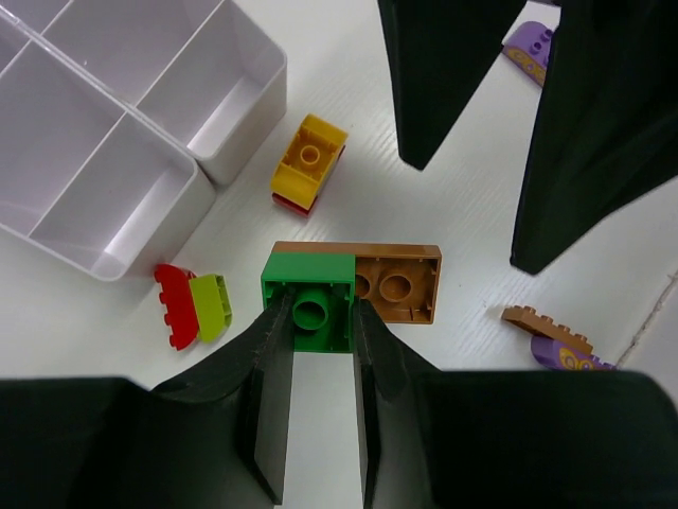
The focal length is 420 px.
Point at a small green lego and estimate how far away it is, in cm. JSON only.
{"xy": [208, 288], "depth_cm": 29.8}
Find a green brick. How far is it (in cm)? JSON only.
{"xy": [321, 278], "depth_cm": 13.7}
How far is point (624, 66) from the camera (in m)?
0.089
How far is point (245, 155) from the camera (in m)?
0.321
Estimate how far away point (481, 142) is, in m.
0.359
